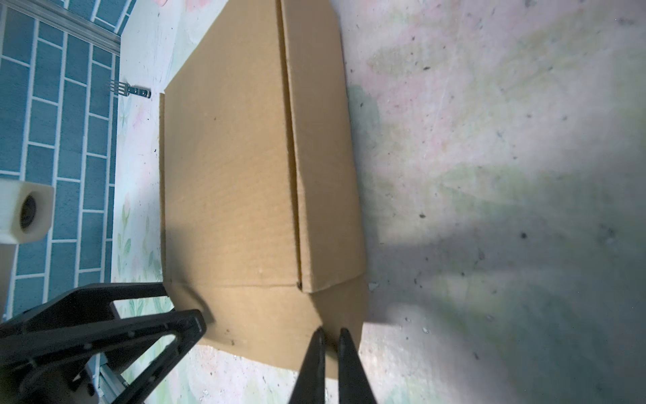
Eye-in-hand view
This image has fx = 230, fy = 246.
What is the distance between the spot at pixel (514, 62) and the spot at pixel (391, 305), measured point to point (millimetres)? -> 117 mm
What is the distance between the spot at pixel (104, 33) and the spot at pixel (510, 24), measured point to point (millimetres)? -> 863 mm
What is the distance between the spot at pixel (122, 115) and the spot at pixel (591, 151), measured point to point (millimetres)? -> 726 mm
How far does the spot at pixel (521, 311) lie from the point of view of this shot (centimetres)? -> Its depth is about 8.9 cm.
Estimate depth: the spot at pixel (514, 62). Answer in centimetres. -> 9.5 cm or so.
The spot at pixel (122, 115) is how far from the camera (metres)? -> Somewhere near 0.512 m.
